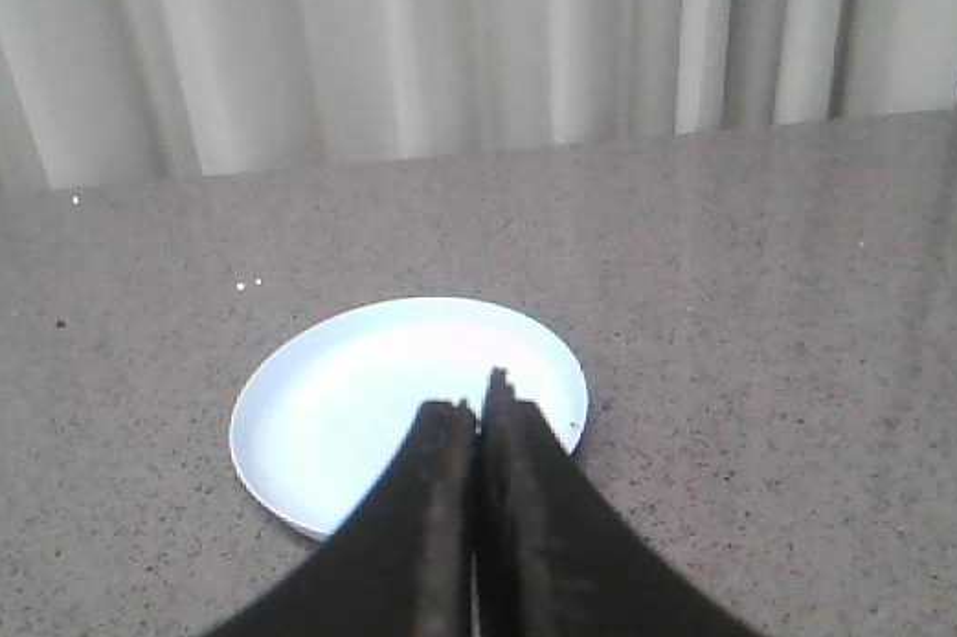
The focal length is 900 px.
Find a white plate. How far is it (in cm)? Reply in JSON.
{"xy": [324, 412], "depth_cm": 49.4}
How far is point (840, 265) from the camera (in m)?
0.58
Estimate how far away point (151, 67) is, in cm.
72.8
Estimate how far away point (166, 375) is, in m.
0.53
